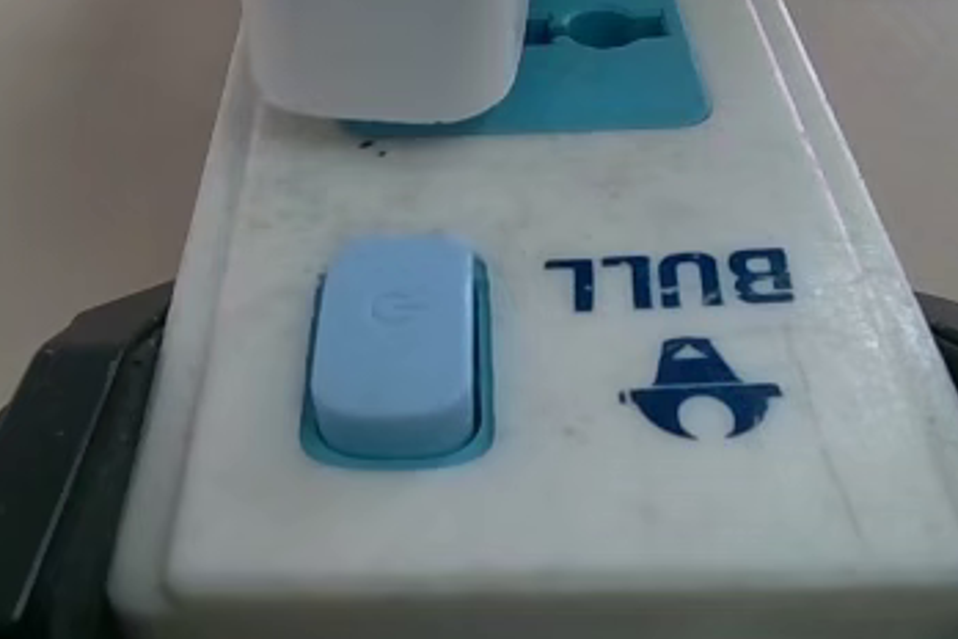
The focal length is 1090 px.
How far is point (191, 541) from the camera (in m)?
0.065
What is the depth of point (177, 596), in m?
0.064
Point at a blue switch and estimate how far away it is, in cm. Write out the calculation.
Position in the image: (395, 400)
Edge pixels: (312, 351), (477, 351)
Span in the image = 477 - 312 = 165 px
Actual span ≈ 1.1 cm
Distance from the camera = focal length × actual span / span in the image = 1090 × 1.1 / 165 = 7.3 cm
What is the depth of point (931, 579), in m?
0.063
